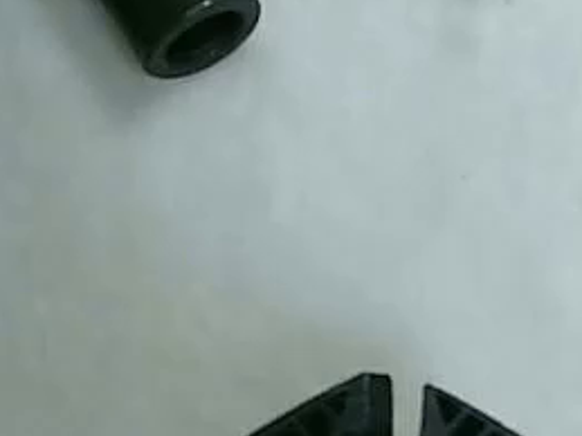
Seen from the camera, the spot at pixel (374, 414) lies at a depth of 129mm.
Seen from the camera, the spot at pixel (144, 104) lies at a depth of 164mm.
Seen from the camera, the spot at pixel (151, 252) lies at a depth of 160mm.
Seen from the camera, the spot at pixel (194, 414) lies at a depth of 155mm.
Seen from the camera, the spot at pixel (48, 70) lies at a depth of 167mm.
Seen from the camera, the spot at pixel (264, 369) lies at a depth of 156mm.
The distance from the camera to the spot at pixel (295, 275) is 158mm.
